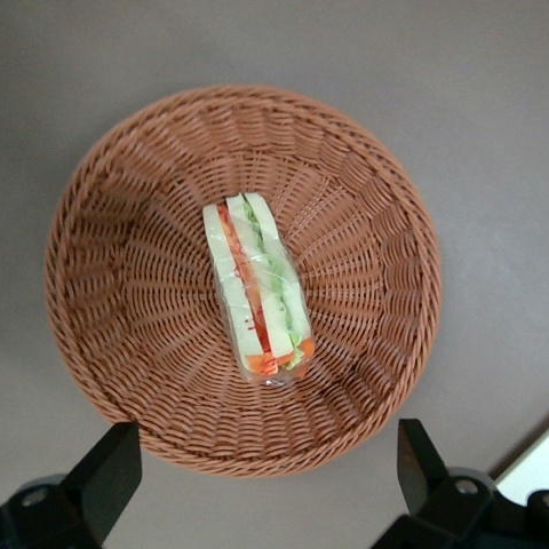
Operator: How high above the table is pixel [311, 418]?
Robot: 0.03 metres
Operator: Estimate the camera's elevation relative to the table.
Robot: 0.37 metres
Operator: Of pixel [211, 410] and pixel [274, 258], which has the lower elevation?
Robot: Pixel [211, 410]
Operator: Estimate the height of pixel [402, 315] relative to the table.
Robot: 0.03 metres
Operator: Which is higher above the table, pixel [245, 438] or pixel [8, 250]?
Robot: Pixel [245, 438]
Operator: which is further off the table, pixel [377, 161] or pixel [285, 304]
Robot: Pixel [285, 304]
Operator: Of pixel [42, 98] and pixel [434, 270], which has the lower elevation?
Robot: Pixel [42, 98]
